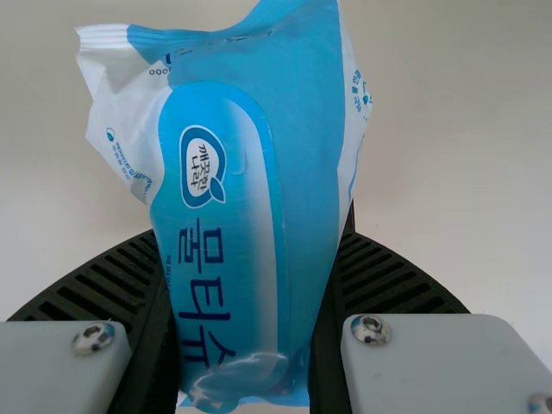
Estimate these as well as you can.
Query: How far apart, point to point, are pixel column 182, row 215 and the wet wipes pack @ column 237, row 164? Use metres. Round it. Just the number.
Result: 0.02
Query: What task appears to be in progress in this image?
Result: The gripper appears to be grasping or holding a soft plastic package.
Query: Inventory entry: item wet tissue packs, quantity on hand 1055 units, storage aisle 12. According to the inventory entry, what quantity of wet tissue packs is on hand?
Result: The quantity on hand is 1055 units.
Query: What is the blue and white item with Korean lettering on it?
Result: A pack of wet wipes
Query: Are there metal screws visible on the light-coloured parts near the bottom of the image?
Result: Yes, there are.
